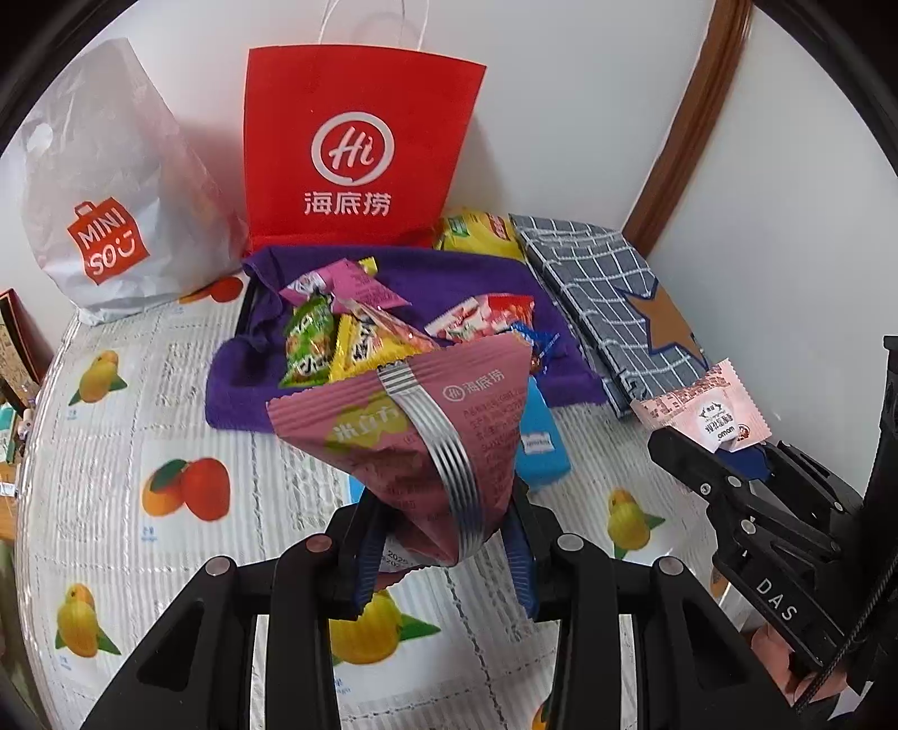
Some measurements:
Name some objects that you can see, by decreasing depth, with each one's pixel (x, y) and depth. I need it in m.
- gray checkered cloth bag: [589, 270]; 0.478 m
- yellow snack packet: [468, 231]; 0.431 m
- blue candy wrapper: [543, 344]; 0.339 m
- red paper bag: [344, 144]; 0.270 m
- yellow snack packet: [361, 347]; 0.263 m
- green snack packet: [310, 332]; 0.259 m
- purple towel: [246, 372]; 0.250 m

